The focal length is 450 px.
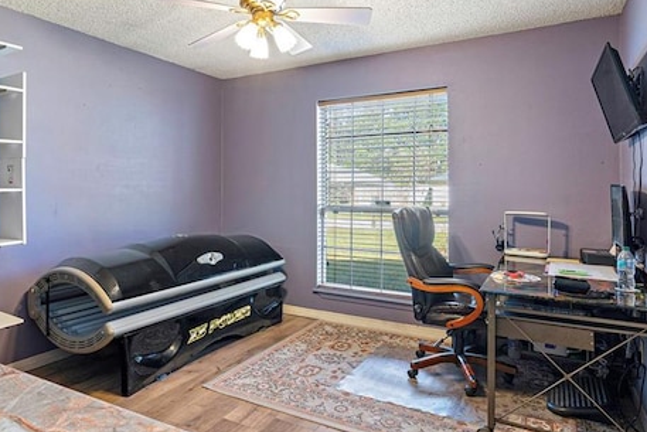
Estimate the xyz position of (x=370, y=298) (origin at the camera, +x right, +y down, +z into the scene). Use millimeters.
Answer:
(414, 747, 4072)

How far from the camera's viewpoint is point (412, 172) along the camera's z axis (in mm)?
3940

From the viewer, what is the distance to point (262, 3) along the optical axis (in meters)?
2.33

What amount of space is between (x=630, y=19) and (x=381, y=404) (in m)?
2.76

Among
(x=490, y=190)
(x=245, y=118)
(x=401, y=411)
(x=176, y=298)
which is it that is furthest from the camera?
(x=245, y=118)

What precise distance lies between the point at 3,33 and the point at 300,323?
10.5 feet

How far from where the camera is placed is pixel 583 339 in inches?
82.1

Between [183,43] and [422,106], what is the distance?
2073 millimetres

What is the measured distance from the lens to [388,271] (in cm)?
408

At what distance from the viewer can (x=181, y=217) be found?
4.27 m

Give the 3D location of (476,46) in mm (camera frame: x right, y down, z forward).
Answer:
(1204, -1348, 3648)

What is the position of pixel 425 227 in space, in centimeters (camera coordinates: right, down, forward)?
(72, 8, 323)

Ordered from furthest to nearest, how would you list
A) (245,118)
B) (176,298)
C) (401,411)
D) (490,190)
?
(245,118)
(490,190)
(176,298)
(401,411)

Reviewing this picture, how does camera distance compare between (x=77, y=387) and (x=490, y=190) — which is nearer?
(x=77, y=387)

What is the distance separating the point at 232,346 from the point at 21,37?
268 cm

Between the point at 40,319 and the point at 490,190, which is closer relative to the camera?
the point at 40,319

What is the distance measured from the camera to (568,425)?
2439 millimetres

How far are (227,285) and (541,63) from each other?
2.93 m

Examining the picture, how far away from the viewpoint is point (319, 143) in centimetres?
432

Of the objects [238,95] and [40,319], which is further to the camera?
[238,95]

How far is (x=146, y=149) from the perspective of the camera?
12.7 feet

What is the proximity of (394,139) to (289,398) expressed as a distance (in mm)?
2368

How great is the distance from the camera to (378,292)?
408 cm
